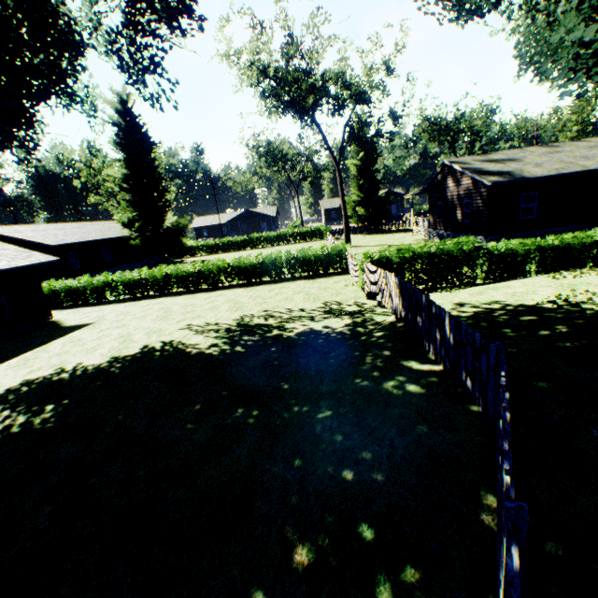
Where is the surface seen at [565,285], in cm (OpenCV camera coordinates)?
(760, -39, 852)

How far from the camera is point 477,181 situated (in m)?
20.2

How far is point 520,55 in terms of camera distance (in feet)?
62.3

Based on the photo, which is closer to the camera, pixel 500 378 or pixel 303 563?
pixel 303 563

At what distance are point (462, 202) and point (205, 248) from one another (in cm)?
3639

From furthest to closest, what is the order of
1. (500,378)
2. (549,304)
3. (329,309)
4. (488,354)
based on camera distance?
(329,309)
(549,304)
(488,354)
(500,378)

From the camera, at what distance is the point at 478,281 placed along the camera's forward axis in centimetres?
1433

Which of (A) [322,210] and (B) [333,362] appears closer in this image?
(B) [333,362]

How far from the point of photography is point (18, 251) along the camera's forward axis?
17.8 m

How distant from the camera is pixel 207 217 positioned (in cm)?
7800

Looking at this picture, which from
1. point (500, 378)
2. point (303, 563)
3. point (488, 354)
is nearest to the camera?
point (303, 563)

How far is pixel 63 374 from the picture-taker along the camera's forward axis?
34.5 ft

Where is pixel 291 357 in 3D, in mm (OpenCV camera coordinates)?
(-223, 1642, 8406)

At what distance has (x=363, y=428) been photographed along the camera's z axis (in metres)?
4.67

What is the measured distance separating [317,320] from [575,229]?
65.3ft

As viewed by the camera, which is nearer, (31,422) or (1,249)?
(31,422)

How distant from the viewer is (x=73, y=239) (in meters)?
28.2

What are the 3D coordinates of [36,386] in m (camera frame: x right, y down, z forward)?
(-8.64, 2.88, 9.86)

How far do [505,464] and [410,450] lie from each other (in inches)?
79.5

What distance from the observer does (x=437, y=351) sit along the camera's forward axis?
19.3 feet

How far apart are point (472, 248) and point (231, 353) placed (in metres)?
10.9

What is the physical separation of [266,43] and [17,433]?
33.1 m

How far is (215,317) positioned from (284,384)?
28.1ft
